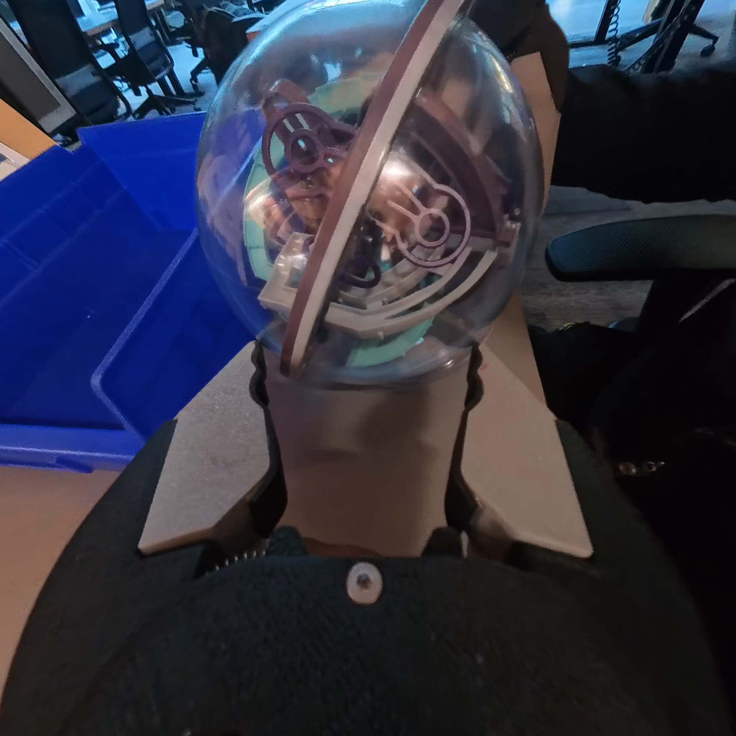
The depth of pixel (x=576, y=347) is 37.5 centimetres.
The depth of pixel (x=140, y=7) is 251.7 centimetres.
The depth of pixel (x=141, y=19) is 255.8 centimetres.
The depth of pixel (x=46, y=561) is 17.7 centimetres.
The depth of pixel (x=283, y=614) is 4.6 centimetres.
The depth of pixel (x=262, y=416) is 8.8 centimetres.
